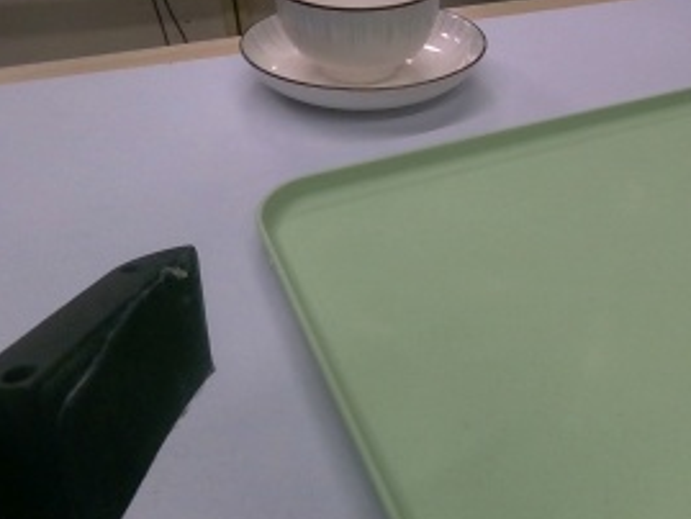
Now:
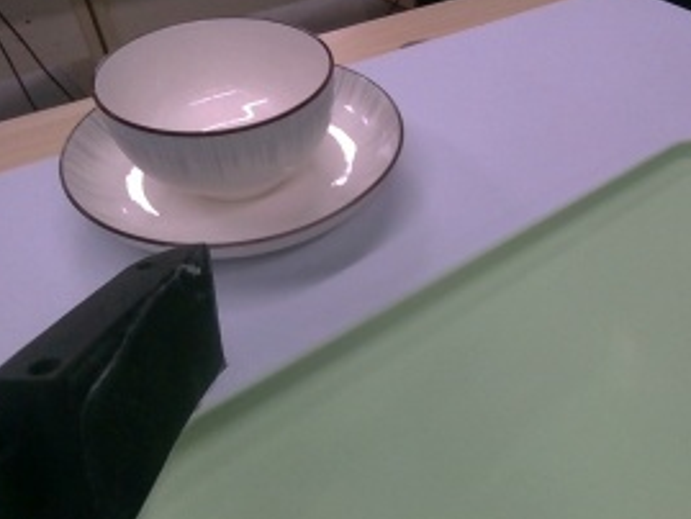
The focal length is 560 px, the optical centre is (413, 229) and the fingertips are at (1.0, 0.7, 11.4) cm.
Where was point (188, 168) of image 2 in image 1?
[331, 36]
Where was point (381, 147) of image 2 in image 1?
[466, 52]
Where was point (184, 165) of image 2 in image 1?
[329, 33]
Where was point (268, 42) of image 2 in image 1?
out of view
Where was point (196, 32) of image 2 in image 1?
out of view
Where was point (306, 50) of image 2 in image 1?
out of view
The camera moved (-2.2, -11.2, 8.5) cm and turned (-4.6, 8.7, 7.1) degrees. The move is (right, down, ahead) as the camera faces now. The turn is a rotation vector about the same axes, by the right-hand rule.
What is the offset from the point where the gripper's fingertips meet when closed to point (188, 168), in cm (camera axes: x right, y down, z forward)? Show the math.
Same point in image 1: (331, 36)
Lens distortion: small
Without the rotation = (331, 36) rotated by (4.6, -8.7, -7.1) degrees = (209, -6)
Shift in y = -6 − 168 = -174 px
Pixels from centre = -6 − 229 = -235 px
Depth = (focal length × move down − pixels from centre × move ahead) ÷ shift = (560 × (-11.2) − (-235) × 8.5) ÷ (-174) = (-6272 − (-1997.5)) ÷ (-174) = -4274.5 ÷ (-174) = 24.6 cm
Right of the camera = (x − centre x) × depth ÷ focal length = (188 − 413) × 24.6 ÷ 560 = -9.9 cm
Down from the camera = (y − centre y) × depth ÷ focal length = (168 − 229) × 24.6 ÷ 560 = -2.7 cm
From the fingertips = (right, down, depth) − fingertips = (-9.9, -2.7, 24.6) − (1.0, 0.7, 11.4) = (-10.9, -3.4, 13.2) cm
Is that point where the fingertips would close? no
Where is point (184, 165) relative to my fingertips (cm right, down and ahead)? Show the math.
Same point in image 1: (329, 33)
Lens distortion: small
Without the rotation = (329, 33) rotated by (4.6, -8.7, -7.1) degrees = (207, -10)
Shift in y = -10 − 165 = -175 px
Pixels from centre = -10 − 229 = -239 px
Depth = (focal length × move down − pixels from centre × move ahead) ÷ shift = (560 × (-11.2) − (-239) × 8.5) ÷ (-175) = (-6272 − (-2031.5)) ÷ (-175) = -4240.5 ÷ (-175) = 24.2 cm
Right of the camera = (x − centre x) × depth ÷ focal length = (184 − 413) × 24.2 ÷ 560 = -9.9 cm
Down from the camera = (y − centre y) × depth ÷ focal length = (165 − 229) × 24.2 ÷ 560 = -2.8 cm
From the fingertips = (right, down, depth) − fingertips = (-9.9, -2.8, 24.2) − (1.0, 0.7, 11.4) = (-10.9, -3.5, 12.8) cm
Is that point where the fingertips would close? no
